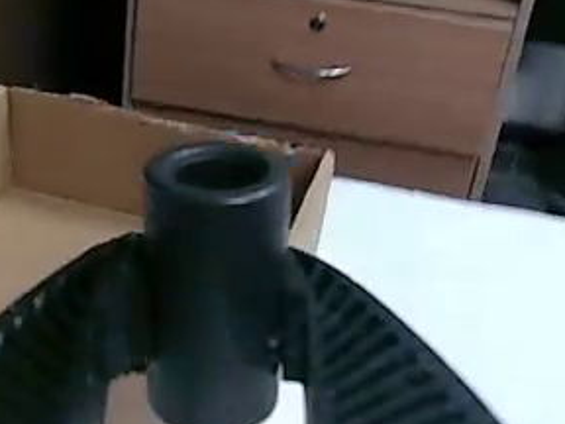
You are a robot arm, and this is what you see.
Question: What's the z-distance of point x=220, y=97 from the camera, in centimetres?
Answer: about 127.4 cm

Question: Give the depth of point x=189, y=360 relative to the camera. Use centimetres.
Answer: about 13.0 cm

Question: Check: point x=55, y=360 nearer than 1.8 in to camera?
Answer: no

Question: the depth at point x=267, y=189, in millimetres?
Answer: about 123 mm

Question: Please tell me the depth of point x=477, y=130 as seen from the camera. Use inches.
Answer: about 48.2 in

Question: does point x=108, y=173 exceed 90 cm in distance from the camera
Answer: no

